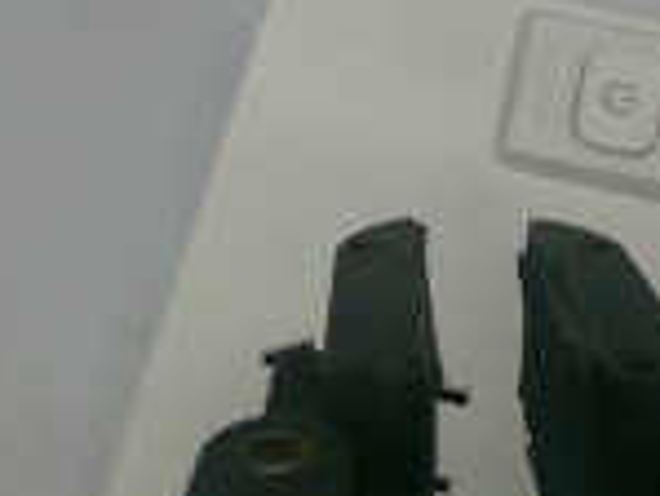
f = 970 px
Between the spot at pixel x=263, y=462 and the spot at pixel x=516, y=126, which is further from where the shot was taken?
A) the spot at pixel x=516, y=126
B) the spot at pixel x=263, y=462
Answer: A
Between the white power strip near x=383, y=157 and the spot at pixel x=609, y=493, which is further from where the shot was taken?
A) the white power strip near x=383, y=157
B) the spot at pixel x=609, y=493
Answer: A
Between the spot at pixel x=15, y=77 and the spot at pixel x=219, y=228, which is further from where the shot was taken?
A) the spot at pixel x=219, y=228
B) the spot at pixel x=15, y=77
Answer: B
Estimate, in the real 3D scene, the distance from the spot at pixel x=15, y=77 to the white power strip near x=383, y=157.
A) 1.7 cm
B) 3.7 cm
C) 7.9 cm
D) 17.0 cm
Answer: C
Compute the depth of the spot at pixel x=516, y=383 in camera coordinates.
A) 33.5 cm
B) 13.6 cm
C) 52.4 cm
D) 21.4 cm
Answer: B
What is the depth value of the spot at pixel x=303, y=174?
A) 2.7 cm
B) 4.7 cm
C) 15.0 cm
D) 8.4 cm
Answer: C
